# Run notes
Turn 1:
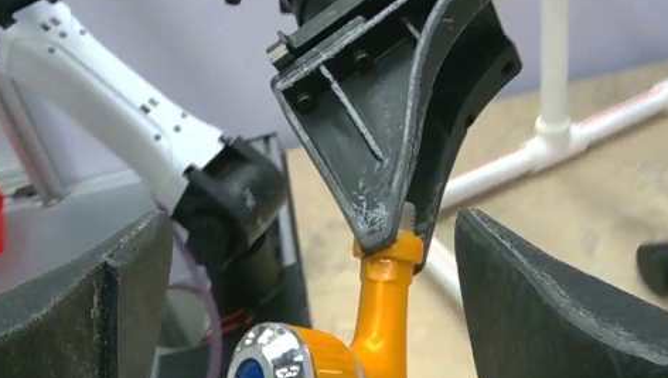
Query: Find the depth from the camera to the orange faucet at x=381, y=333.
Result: Around 9in
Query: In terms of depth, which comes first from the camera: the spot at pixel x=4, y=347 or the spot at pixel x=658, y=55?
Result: The spot at pixel x=4, y=347
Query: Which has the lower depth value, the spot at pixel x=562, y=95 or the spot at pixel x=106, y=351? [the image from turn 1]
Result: The spot at pixel x=106, y=351
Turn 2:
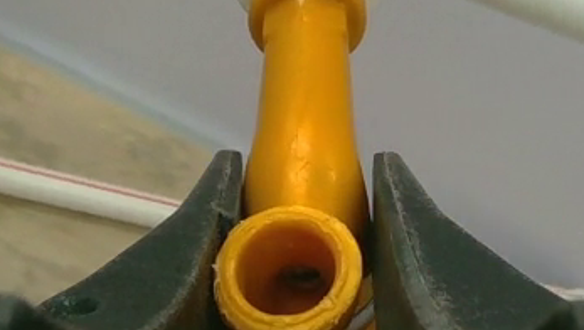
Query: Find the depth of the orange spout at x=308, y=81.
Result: Around 5in
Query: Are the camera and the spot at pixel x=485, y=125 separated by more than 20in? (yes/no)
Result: Yes
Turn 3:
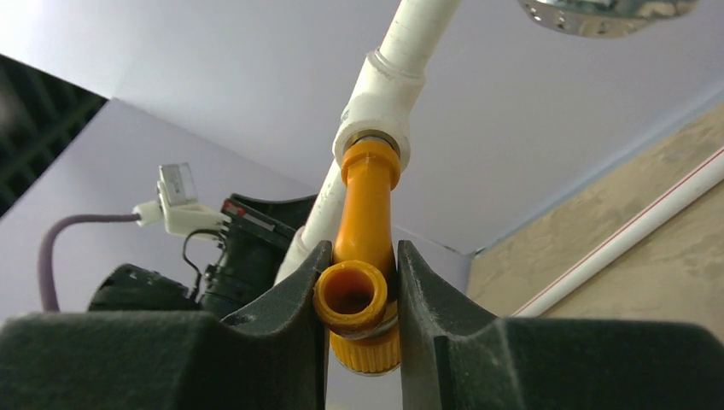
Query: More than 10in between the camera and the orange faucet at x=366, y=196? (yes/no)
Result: No
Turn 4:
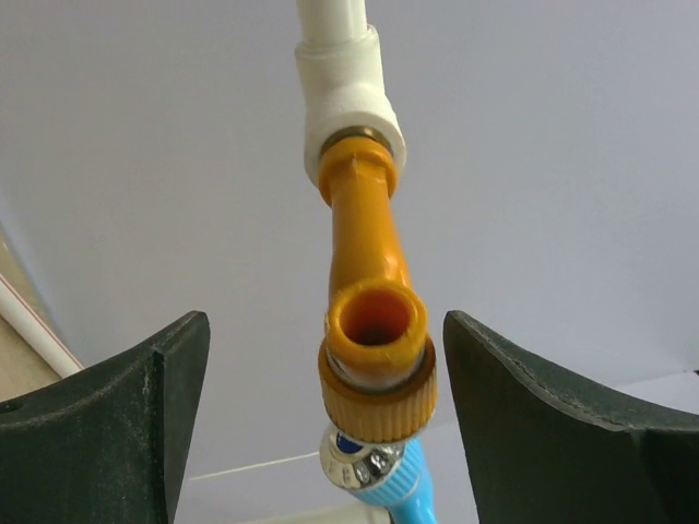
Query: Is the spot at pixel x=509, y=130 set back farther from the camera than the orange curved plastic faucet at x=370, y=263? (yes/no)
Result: Yes
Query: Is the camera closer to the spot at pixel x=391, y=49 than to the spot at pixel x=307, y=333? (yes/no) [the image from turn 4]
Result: Yes
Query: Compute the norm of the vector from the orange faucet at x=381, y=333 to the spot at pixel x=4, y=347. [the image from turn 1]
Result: Around 6in
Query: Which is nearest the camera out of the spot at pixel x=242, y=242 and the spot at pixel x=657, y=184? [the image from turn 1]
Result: The spot at pixel x=242, y=242
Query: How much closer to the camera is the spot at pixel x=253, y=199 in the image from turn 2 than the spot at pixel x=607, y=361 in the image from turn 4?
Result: 24in
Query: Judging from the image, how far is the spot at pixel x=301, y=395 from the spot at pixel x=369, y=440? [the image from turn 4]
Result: Around 24in
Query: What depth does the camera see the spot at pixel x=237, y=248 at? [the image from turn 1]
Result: Around 19in
